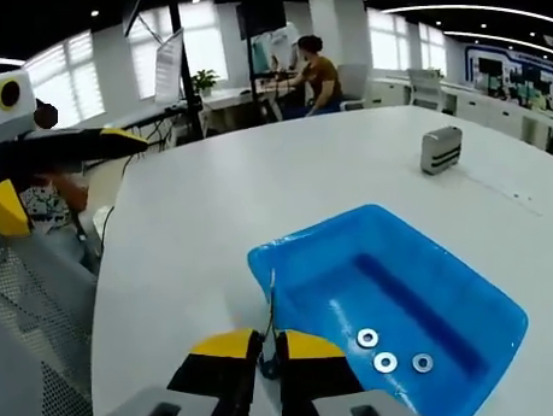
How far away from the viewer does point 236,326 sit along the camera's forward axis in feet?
0.583

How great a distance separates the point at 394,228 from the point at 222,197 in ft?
0.823

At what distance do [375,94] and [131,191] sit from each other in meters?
3.240

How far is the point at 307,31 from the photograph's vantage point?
380.6 cm

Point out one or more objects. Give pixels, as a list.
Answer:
- tweezers (270,323)

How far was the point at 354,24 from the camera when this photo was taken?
2850 mm

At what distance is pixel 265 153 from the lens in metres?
0.510

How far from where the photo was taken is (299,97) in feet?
7.143

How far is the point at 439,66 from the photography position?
4668mm

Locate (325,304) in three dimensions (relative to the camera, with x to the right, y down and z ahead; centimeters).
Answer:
(3.9, 7.5, 18.5)

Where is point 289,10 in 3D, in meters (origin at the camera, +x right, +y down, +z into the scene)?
(0.277, -3.518, 3.534)

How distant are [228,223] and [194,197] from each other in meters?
0.105

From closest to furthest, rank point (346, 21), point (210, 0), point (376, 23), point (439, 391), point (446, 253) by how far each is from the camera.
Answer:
point (439, 391)
point (446, 253)
point (346, 21)
point (210, 0)
point (376, 23)

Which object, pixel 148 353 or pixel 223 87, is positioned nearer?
pixel 148 353

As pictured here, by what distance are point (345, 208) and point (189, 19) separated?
14.378 feet

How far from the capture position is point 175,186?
0.423 metres

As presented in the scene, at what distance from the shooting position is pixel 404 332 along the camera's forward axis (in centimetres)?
15.1

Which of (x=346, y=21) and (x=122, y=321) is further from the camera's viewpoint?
(x=346, y=21)
